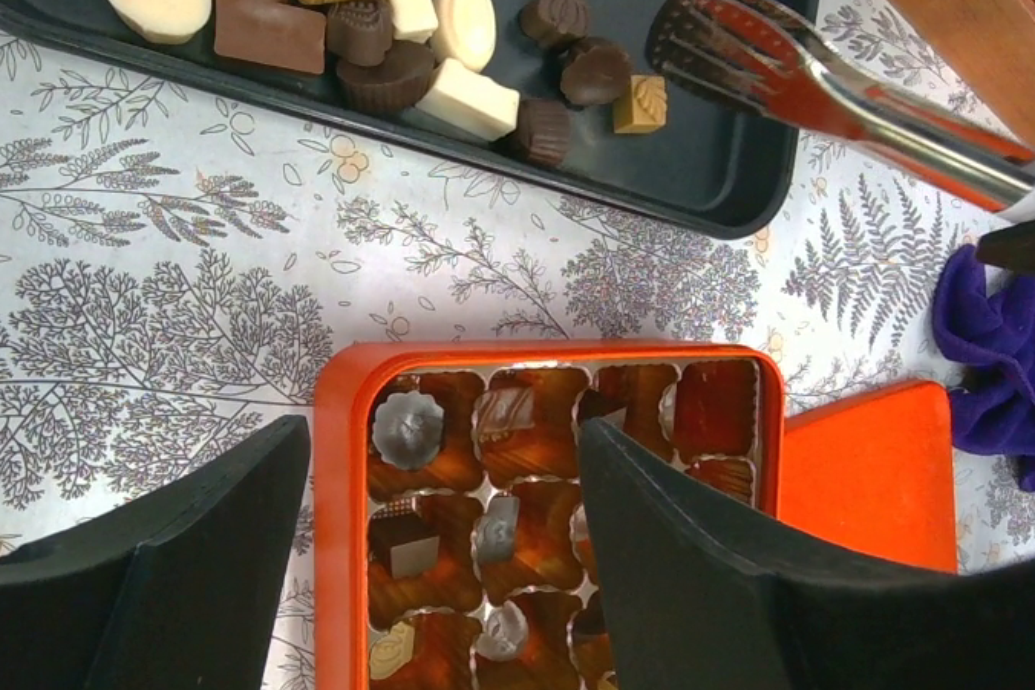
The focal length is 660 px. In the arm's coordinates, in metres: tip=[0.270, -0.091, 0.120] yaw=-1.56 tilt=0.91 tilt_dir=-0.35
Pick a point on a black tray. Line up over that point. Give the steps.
Black tray: at (695, 176)
Where the gripper would land: (368, 399)
Error right in the picture: about 0.181 m
Error up in the picture: about 0.093 m
Picture right, in the arm's axes = (cos(yaw), sin(yaw)) = (cos(-1.56), sin(-1.56)) = (0.011, -1.000)
Picture up, in the arm's axes = (-sin(yaw), cos(yaw)) = (1.000, 0.011)
Move = error right * picture right + error up * picture up = 0.181 * (0.011, -1.000) + 0.093 * (1.000, 0.011) = (0.095, -0.180) m
Goal = tip + move = (0.270, -0.091) + (0.095, -0.180) = (0.365, -0.271) m
Distance to move = sqrt(0.095^2 + (-0.180)^2) = 0.204 m
Already lined up (within 0.02 m)? 0.204 >= 0.02, so no
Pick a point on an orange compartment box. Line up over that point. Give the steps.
Orange compartment box: at (682, 392)
Where the gripper would land: (368, 399)
Error right in the picture: about 0.152 m
Error up in the picture: about -0.009 m
Picture right, in the arm's axes = (cos(yaw), sin(yaw)) = (cos(-1.56), sin(-1.56)) = (0.011, -1.000)
Picture up, in the arm's axes = (-sin(yaw), cos(yaw)) = (1.000, 0.011)
Move = error right * picture right + error up * picture up = 0.152 * (0.011, -1.000) + (-0.009) * (1.000, 0.011) = (-0.007, -0.152) m
Goal = tip + move = (0.270, -0.091) + (-0.007, -0.152) = (0.263, -0.243) m
Distance to move = sqrt((-0.007)^2 + (-0.152)^2) = 0.152 m
Already lined up (within 0.02 m)? 0.152 >= 0.02, so no
